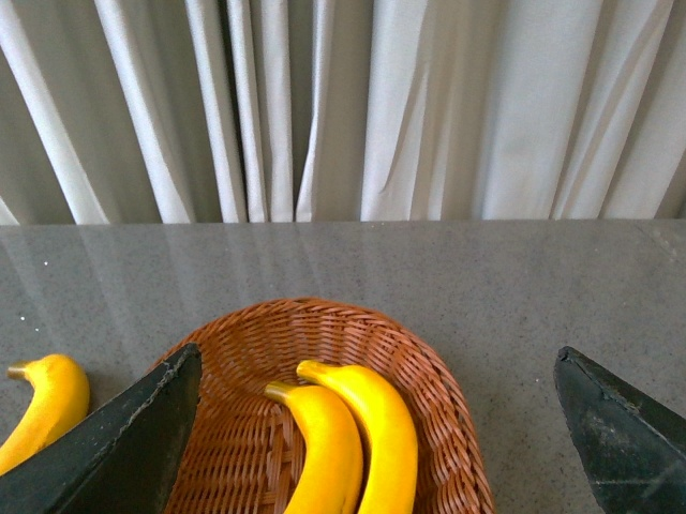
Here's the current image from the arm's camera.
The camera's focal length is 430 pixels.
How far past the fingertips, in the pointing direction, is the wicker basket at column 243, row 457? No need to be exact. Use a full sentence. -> Looking down the gripper's axis, the fingertips are behind the wicker basket at column 243, row 457 by 5 inches.
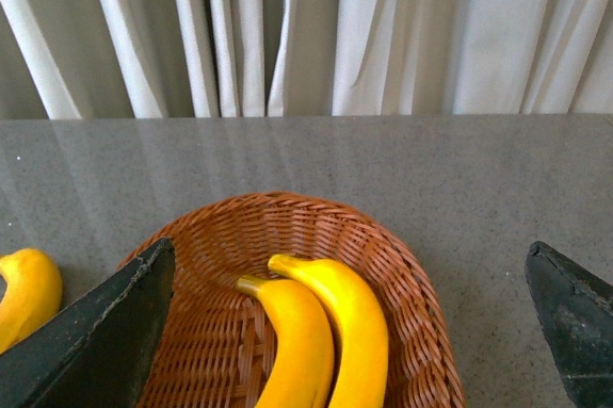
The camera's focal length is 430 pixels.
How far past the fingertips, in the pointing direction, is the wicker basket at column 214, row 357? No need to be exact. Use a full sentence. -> Looking down the gripper's axis, the fingertips are behind the wicker basket at column 214, row 357 by 5 inches.
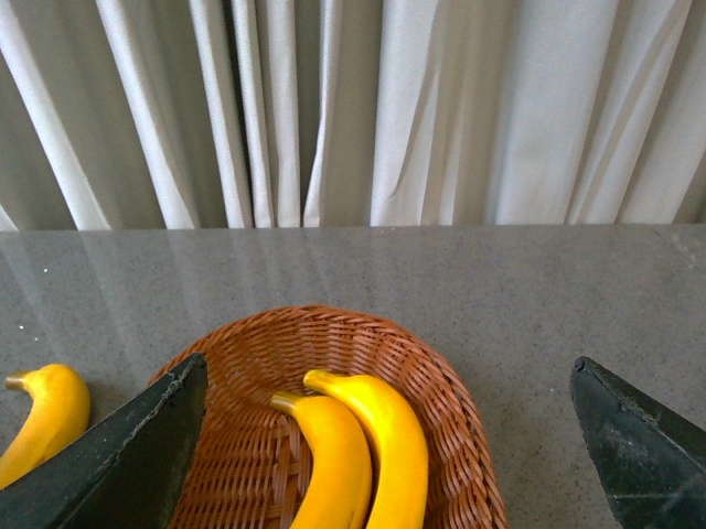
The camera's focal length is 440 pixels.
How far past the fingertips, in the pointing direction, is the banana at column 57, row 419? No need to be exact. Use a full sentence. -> Looking down the gripper's axis, the fingertips are behind the banana at column 57, row 419 by 6 inches.
